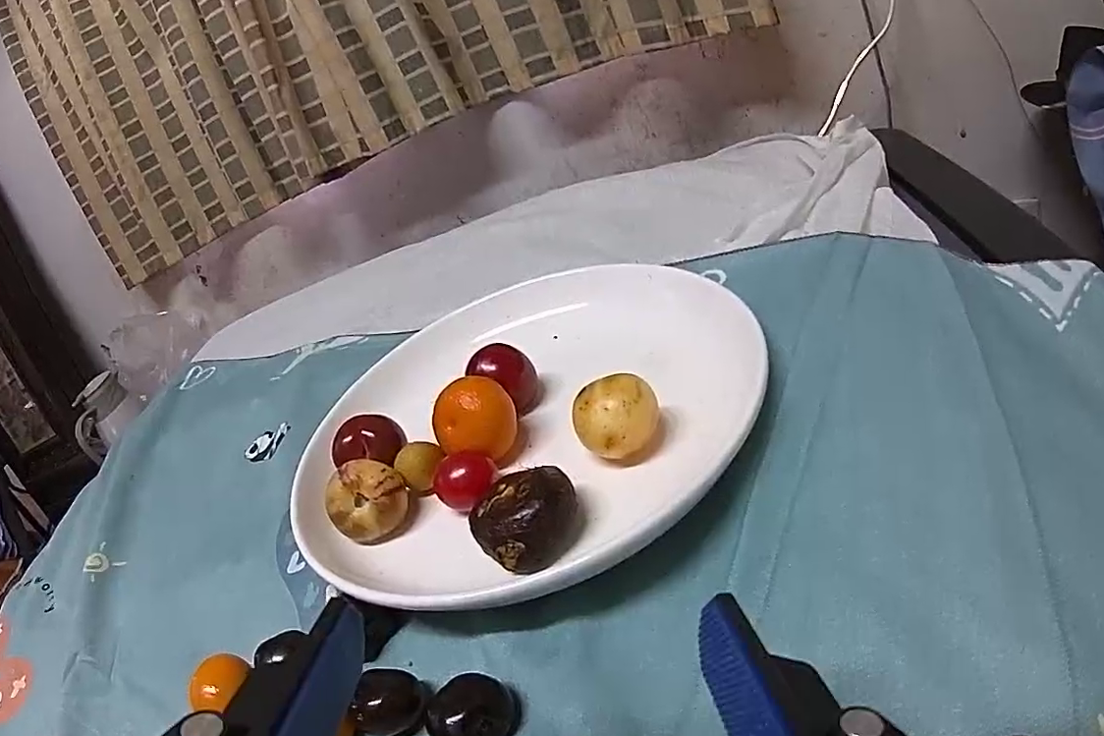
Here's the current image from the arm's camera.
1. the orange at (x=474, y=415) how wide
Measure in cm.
approximately 4.4 cm
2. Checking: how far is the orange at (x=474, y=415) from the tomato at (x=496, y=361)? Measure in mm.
approximately 45 mm
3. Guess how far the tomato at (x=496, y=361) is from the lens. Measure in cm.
approximately 32.5 cm
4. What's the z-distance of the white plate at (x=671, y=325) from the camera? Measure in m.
approximately 0.332 m
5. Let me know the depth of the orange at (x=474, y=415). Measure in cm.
approximately 29.4 cm
